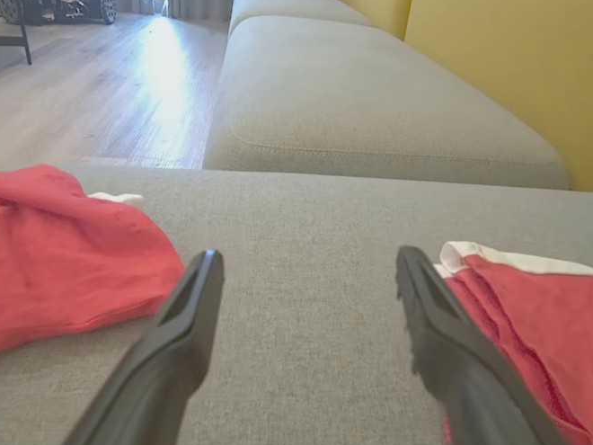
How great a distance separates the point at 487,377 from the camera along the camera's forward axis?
0.069 m

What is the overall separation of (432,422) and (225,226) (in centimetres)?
20.1

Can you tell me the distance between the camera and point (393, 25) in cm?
164.1

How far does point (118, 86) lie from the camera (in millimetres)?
1825

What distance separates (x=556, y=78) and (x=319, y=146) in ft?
1.591

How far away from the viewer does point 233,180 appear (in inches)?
17.02

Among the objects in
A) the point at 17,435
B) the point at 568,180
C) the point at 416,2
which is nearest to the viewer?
the point at 17,435

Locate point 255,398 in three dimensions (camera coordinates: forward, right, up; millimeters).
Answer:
(214, -20, -86)

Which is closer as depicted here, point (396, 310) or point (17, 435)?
point (17, 435)

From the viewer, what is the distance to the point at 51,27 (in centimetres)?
267.0

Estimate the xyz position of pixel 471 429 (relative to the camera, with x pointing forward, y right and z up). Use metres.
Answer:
(0.068, 0.027, -0.032)

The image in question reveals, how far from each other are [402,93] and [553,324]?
624 mm

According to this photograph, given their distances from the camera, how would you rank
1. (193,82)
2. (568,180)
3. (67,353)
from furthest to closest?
(193,82) > (568,180) > (67,353)

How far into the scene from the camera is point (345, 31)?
51.92 inches

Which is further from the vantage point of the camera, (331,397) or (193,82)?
(193,82)

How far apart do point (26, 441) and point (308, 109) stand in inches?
22.43

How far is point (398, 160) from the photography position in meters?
0.625

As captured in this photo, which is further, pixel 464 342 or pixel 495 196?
pixel 495 196

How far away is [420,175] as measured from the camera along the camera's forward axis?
2.075 feet

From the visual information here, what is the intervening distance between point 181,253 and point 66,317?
9.2 centimetres

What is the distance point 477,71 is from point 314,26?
0.522m

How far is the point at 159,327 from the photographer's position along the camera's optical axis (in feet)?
0.265

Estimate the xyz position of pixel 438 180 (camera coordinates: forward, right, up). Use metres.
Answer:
(0.639, 0.207, 0.062)
